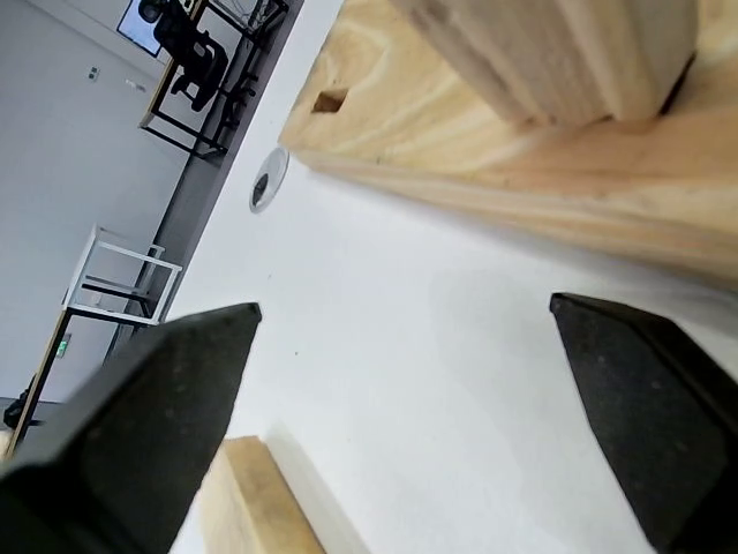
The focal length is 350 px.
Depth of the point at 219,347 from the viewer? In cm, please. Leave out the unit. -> 7.7
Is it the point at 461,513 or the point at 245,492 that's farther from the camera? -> point at 245,492
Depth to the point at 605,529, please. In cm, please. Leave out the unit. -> 8.6
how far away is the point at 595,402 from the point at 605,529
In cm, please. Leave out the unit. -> 3.5
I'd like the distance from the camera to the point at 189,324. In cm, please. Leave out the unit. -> 6.9
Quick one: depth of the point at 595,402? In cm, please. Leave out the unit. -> 8.0
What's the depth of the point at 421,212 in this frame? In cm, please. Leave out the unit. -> 16.4
